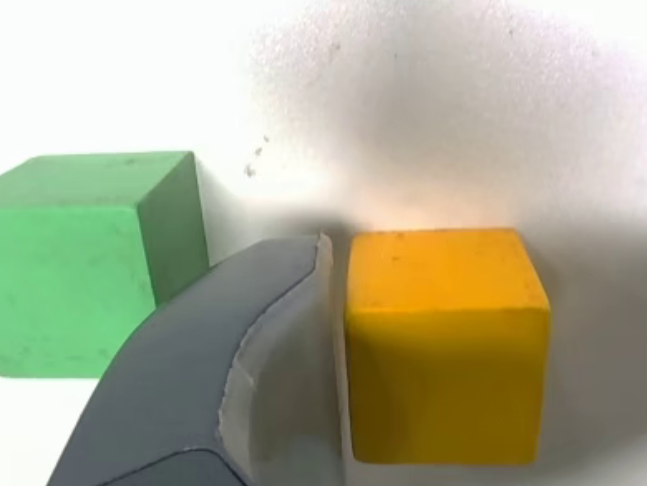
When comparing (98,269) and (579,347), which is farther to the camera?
(579,347)

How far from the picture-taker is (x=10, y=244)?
127 millimetres

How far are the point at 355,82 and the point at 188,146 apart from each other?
0.139 ft

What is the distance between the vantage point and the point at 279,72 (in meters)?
0.15

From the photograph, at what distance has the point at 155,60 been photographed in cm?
14.9

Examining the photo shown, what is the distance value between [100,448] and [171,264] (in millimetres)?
67

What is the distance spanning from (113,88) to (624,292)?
133 mm

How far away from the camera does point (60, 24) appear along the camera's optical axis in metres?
0.15

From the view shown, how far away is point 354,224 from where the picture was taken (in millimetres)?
161

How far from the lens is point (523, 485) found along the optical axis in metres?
0.19

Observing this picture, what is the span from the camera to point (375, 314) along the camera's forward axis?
124 millimetres

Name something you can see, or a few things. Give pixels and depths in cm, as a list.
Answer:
- small matte yellow cube (445, 342): 12.4 cm

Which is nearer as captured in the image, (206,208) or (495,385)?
(495,385)

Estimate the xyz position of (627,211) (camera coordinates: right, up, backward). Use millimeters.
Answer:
(72, 7, -154)

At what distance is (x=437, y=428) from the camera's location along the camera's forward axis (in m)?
0.13

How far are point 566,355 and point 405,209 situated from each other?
0.197 ft

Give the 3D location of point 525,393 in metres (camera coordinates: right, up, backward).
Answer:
(0.040, -0.030, -0.125)

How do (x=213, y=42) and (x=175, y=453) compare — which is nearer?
(x=175, y=453)
